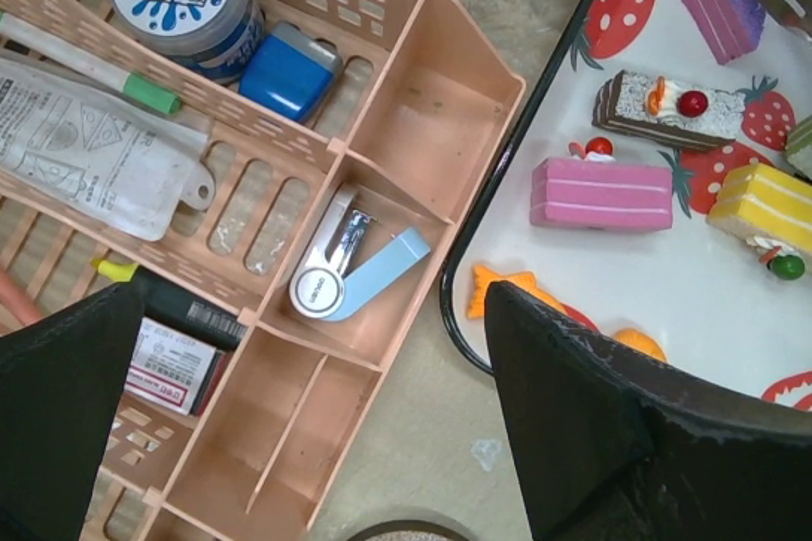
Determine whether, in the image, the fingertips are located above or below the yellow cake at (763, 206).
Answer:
Below
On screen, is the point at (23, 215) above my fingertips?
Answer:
Yes
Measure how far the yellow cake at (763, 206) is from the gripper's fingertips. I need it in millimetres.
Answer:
Approximately 269 millimetres
